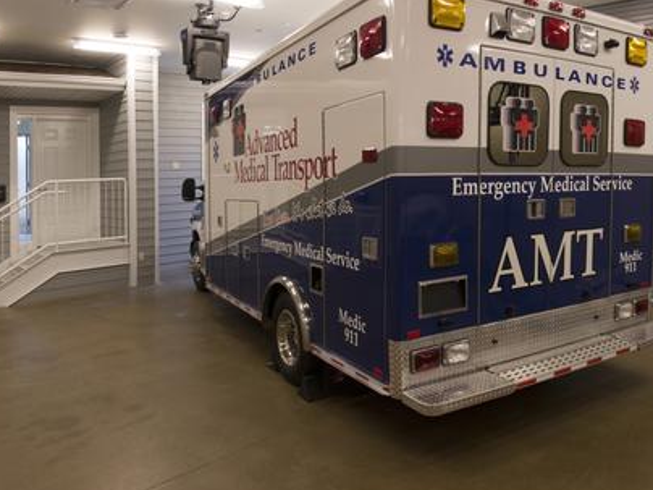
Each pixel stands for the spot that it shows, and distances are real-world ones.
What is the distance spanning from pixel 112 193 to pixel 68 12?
10.0 feet

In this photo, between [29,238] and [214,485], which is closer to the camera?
[214,485]

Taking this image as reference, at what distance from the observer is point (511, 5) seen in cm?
340

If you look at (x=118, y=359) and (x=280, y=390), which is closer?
(x=280, y=390)

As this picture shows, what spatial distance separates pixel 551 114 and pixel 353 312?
5.59 feet

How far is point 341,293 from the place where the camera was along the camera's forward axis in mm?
3660

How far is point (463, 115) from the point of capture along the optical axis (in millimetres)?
3242

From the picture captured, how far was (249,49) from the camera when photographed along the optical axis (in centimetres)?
950

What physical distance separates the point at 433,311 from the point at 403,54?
137cm

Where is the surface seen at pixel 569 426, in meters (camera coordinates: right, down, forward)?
(1.56, 1.16, 3.82)

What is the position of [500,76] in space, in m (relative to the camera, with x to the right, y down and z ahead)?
(0.98, -0.95, 3.37)

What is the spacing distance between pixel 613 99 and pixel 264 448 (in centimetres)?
316

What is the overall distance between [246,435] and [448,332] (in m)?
1.46

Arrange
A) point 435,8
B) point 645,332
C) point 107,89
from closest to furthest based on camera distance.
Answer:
1. point 435,8
2. point 645,332
3. point 107,89

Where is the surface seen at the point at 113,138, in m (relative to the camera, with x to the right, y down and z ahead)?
(-3.47, -1.74, 9.53)

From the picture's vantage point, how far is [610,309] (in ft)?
13.3

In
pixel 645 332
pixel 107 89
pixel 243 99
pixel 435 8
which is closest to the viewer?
pixel 435 8

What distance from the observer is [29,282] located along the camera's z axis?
26.1 ft

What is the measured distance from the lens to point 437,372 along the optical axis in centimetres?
327

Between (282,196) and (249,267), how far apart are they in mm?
1038

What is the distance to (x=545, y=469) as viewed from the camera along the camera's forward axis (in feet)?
10.7

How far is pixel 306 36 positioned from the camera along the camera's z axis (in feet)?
13.0
